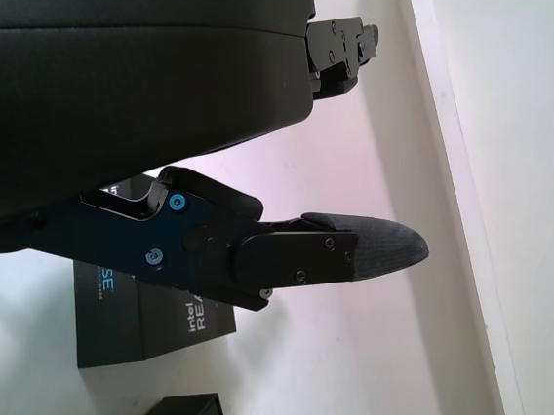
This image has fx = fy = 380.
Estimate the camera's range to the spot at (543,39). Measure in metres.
0.417 m
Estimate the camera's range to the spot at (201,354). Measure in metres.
0.232 m
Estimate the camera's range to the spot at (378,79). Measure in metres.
0.458 m
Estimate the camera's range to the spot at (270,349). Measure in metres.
0.310 m
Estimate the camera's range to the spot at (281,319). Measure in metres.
0.341 m
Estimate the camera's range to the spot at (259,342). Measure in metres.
0.298 m
